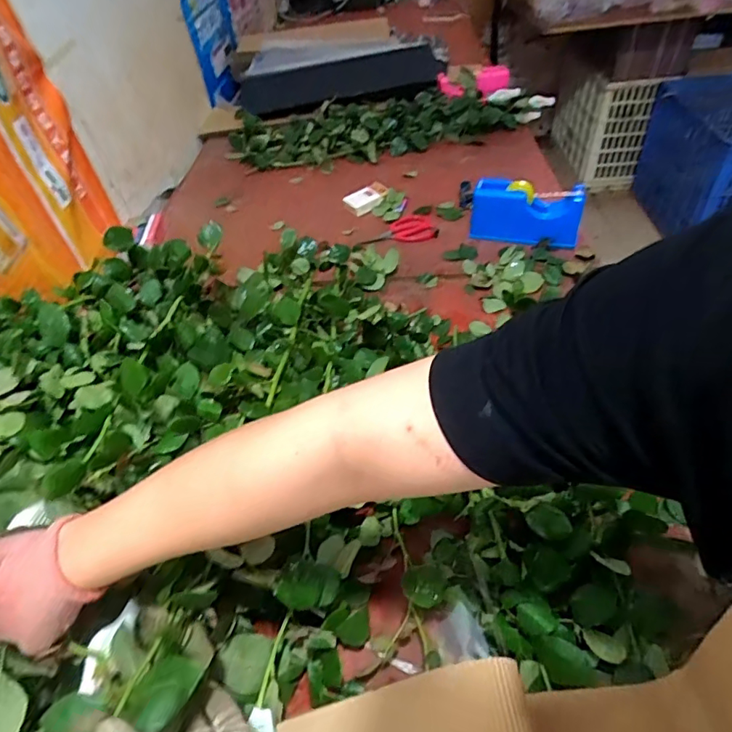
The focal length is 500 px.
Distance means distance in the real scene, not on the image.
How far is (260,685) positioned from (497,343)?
1.289 feet

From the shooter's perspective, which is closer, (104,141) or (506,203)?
(506,203)

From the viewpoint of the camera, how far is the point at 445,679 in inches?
13.06

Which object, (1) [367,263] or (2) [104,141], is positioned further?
(2) [104,141]

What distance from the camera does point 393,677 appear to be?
485mm

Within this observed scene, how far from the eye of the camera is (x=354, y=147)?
1.437 meters

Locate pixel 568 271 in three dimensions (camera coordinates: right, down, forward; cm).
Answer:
(36.6, -17.0, 90.7)

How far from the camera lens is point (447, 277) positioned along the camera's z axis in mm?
945

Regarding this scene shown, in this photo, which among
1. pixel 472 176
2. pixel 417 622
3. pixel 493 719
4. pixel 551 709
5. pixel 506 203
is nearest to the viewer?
pixel 493 719

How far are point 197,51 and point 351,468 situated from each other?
1.965m

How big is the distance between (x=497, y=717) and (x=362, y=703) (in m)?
0.104

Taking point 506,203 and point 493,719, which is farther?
point 506,203

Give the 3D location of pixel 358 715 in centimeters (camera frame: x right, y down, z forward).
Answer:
(-0.6, 25.3, 36.4)

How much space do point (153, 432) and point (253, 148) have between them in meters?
1.076

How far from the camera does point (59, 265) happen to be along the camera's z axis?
882mm

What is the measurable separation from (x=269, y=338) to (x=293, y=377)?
112mm

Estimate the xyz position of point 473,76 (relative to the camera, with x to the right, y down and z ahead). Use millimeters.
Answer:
(348, -941, 1635)

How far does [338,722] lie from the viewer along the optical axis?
0.374m

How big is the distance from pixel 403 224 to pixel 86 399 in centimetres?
72.5

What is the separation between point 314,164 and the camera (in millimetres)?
1361

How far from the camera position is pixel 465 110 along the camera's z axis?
1.517m

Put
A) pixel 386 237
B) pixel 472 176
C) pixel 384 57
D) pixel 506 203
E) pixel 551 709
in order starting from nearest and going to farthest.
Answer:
pixel 551 709
pixel 506 203
pixel 386 237
pixel 472 176
pixel 384 57

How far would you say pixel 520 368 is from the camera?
9.74 inches
